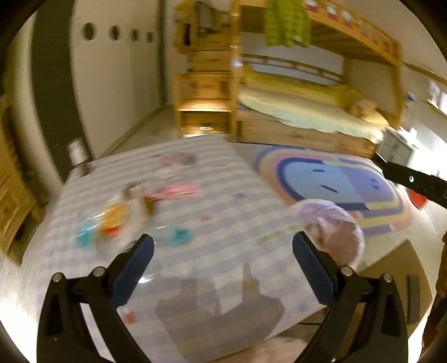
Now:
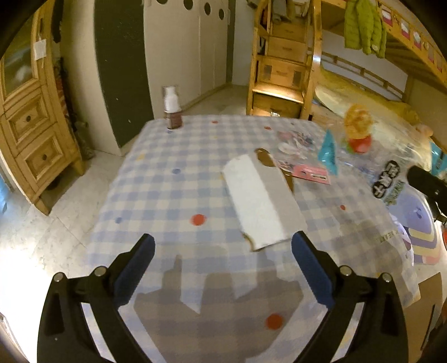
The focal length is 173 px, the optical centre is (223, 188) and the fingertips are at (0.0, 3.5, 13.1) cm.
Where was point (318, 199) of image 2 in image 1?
[176, 216]
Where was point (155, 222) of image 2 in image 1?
[68, 251]
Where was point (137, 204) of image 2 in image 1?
[59, 241]
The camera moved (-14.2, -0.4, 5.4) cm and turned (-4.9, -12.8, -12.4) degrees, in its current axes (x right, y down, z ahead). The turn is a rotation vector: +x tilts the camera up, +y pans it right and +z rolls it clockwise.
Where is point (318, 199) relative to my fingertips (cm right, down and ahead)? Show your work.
Match in image 1: (176, 216)
Lens distortion: too large to triangulate
Depth by eye: about 20.4 cm
Right of the camera: about 12.7 cm
Down from the camera: about 1.4 cm
From the fingertips = (right, down, depth) - fingertips = (12.7, 1.4, 20.4) - (0.0, 3.5, 13.1) = (12.7, -2.1, 7.3) cm
Between the fingers? no
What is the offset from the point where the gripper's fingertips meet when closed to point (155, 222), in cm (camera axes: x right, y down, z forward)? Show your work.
Match in image 1: (68, 251)
Lens distortion: too large to triangulate
Depth by eye: about 17.7 cm
Right of the camera: about -7.4 cm
Down from the camera: about 3.7 cm
From the fingertips = (right, down, depth) - fingertips = (-7.4, 3.7, 17.7) - (0.0, 3.5, 13.1) = (-7.4, 0.2, 4.6) cm
Between the fingers? no
